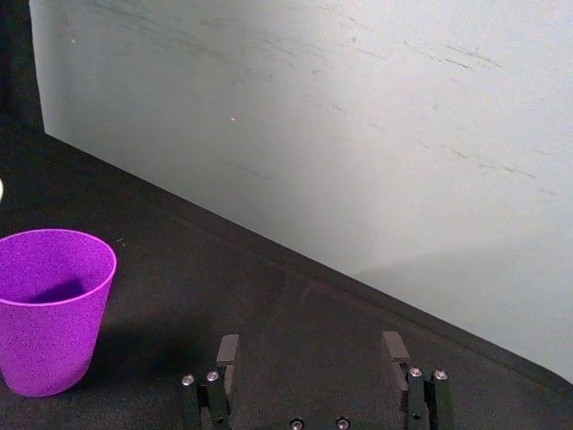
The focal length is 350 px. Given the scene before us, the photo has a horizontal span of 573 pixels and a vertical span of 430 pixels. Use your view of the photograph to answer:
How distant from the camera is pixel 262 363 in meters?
0.28

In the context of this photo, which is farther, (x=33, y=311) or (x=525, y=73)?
(x=525, y=73)

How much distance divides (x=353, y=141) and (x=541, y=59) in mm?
303

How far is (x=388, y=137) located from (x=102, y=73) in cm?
62.6

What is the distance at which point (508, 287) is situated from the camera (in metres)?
0.66

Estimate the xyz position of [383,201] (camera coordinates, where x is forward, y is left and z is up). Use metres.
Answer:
(0.676, -0.188, 0.028)

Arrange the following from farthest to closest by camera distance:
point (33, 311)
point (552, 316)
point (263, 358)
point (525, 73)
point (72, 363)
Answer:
point (552, 316) → point (525, 73) → point (263, 358) → point (72, 363) → point (33, 311)

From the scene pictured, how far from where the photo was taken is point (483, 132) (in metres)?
0.58

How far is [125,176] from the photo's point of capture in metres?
0.45

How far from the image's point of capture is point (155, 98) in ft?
2.46

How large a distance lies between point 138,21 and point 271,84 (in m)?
0.31

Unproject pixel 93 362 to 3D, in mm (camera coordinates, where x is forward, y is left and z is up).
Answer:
(243, 134, -102)

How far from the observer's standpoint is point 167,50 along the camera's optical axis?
0.70 meters

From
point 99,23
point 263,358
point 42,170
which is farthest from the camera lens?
point 99,23

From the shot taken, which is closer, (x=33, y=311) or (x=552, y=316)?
(x=33, y=311)

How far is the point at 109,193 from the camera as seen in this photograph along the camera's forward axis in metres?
0.41

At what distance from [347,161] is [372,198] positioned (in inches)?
3.40

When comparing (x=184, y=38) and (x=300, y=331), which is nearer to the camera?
(x=300, y=331)

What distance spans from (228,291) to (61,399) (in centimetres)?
15.5

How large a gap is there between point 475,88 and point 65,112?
0.88 metres

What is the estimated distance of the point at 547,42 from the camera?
1.672 ft

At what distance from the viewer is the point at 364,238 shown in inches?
28.25

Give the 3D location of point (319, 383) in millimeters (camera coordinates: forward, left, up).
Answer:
(284, -27, -136)
